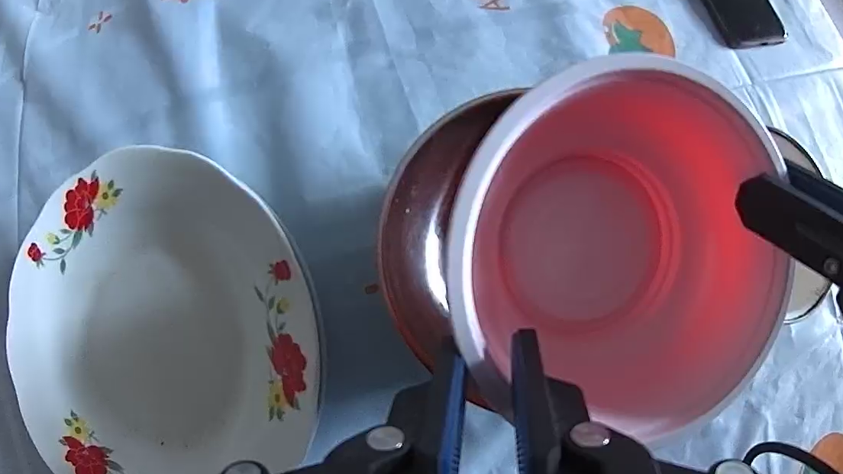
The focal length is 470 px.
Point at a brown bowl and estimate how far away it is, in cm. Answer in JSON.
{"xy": [427, 233], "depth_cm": 16.7}
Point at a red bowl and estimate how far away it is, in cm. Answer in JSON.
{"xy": [625, 256], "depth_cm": 16.7}
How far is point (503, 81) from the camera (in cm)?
24.7
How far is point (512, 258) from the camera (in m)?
0.16
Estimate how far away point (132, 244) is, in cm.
17.6
